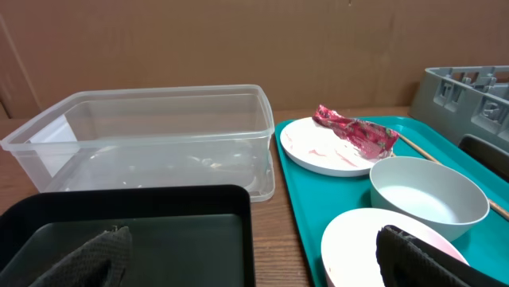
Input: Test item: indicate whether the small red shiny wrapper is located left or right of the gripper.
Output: Right
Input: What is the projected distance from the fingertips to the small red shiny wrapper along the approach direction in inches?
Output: Approximately 11.7 in
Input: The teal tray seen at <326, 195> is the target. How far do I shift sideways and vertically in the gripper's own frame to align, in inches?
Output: 3.9 in right; 5.8 in down
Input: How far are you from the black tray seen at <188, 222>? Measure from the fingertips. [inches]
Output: Approximately 9.7 in
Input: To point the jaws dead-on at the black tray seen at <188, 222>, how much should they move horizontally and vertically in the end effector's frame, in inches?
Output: 3.3 in left; 6.1 in down
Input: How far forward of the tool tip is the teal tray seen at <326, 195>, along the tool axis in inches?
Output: Approximately 8.6 in
